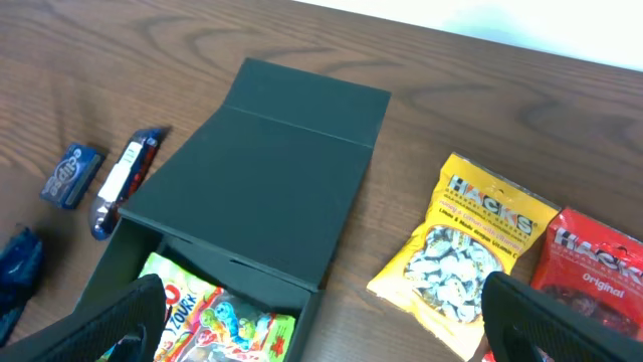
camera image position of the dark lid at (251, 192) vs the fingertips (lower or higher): higher
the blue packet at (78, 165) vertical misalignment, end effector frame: down by 3.0 inches
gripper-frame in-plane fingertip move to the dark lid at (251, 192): left by 2.7 inches, down by 3.0 inches
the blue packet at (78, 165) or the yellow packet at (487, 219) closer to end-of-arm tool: the yellow packet
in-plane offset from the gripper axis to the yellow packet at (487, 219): right by 6.4 inches, down by 3.7 inches
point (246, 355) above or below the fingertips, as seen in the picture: below
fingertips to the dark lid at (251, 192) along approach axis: 8.6 inches
